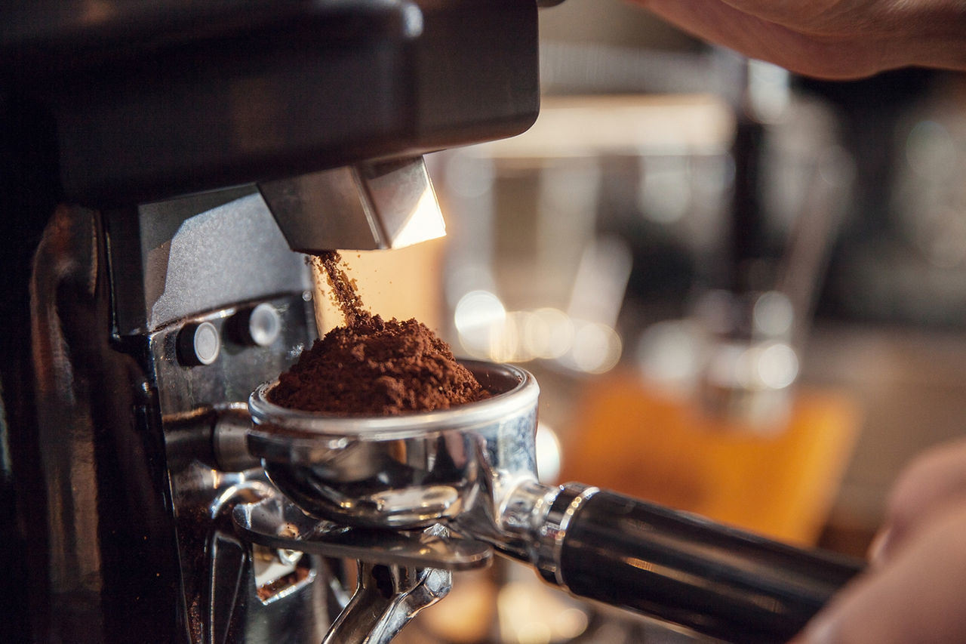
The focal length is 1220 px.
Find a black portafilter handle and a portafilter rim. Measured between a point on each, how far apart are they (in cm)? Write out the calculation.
Black portafilter handle: at (685, 568), depth ≈ 29.8 cm
Portafilter rim: at (399, 423), depth ≈ 29.0 cm
Gap in the image plane ≈ 7.8 cm
Depth gap = 29.8 - 29.0 = 0.8 cm
Straight-line distance = sqrt(gap in the image plane^2 + depth gap^2) = sqrt(7.8^2 + 0.8^2) = 7.8 cm
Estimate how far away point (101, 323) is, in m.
0.335
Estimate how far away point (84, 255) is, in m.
0.335
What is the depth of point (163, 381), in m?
0.338
